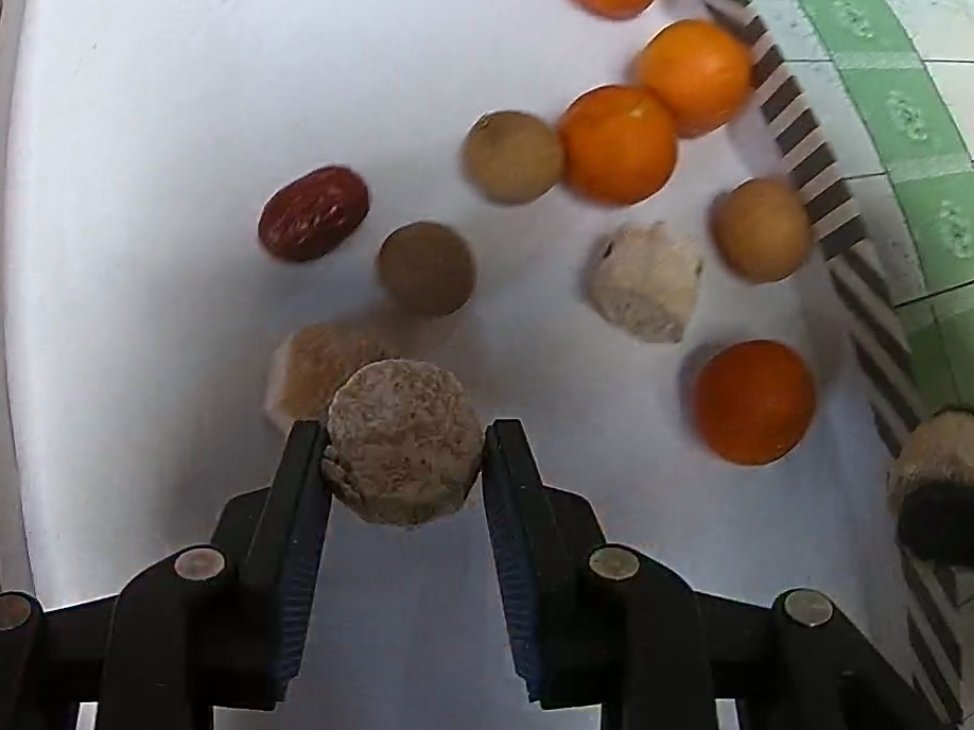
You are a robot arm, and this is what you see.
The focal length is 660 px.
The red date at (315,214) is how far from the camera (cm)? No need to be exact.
15 cm.

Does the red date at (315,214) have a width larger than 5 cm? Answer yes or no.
No.

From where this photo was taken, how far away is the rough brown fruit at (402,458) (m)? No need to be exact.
0.11 m.

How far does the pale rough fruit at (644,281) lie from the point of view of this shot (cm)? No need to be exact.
14 cm.

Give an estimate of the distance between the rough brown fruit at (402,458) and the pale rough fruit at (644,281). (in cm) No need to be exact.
7 cm.

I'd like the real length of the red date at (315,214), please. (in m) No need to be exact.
0.03 m.

